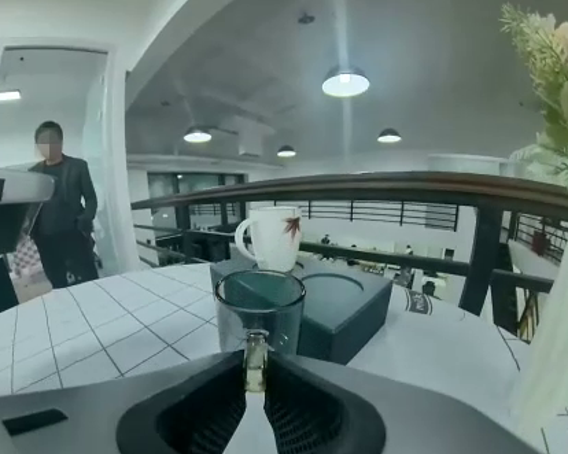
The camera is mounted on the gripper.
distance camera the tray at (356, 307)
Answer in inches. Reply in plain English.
The distance between the lens and the tray at (356, 307) is 8 inches.

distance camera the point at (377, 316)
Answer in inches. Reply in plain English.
The distance between the lens and the point at (377, 316) is 9 inches.

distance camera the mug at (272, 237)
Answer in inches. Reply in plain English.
The distance between the lens and the mug at (272, 237) is 11 inches.

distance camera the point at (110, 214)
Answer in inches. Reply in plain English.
The distance between the lens and the point at (110, 214) is 51 inches.

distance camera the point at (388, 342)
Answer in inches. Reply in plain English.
The distance between the lens and the point at (388, 342) is 9 inches.

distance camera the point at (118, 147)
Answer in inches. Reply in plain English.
The distance between the lens and the point at (118, 147) is 51 inches.

